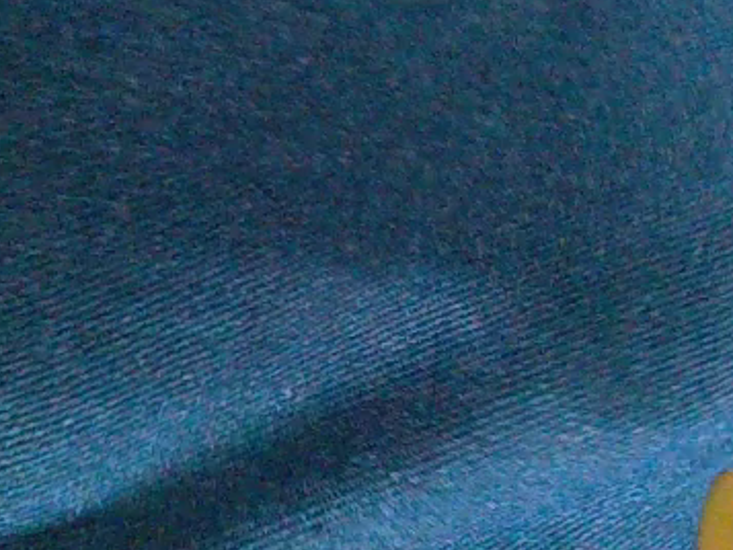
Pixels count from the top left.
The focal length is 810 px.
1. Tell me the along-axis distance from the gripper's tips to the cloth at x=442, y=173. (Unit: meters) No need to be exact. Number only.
0.02
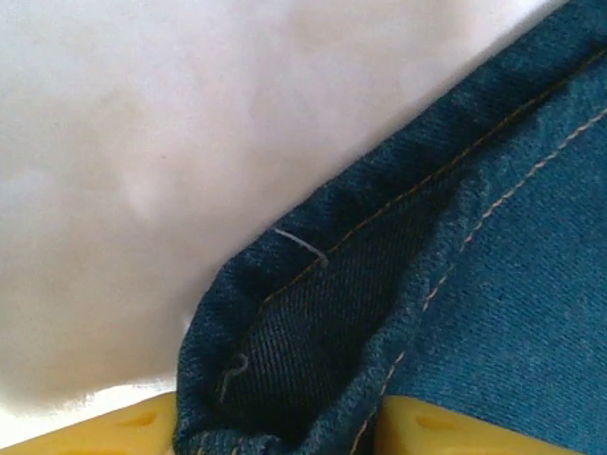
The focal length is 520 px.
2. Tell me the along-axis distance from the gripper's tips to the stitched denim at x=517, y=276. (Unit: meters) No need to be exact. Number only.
0.03
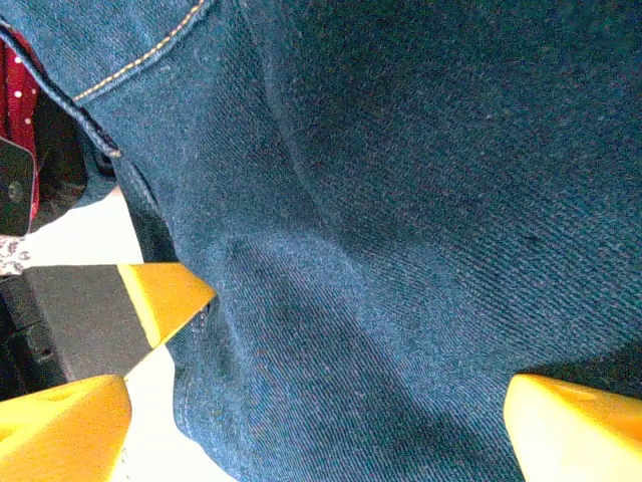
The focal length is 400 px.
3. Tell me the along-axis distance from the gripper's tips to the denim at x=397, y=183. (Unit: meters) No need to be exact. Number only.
0.02
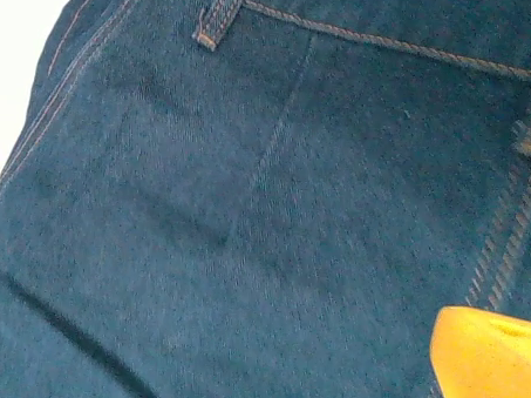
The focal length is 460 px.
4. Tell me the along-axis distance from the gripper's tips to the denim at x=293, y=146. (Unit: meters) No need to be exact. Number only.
0.11
